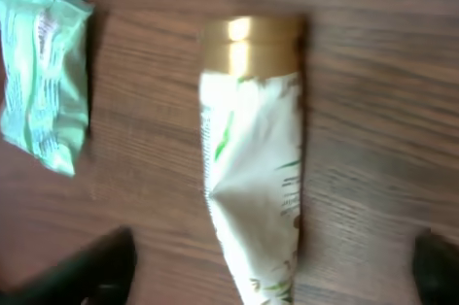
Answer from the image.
[request] Would a small rightward step of the gripper, as seen by the wrist camera, shrink its side-to-side gap to the teal packet at (43, 71)?
[reply] No
[request] If a plate must go to the left of both the teal packet at (43, 71) and the tube at (254, 169) in the image, which one must it go beside, the tube at (254, 169) or the teal packet at (43, 71)?
[reply] The teal packet
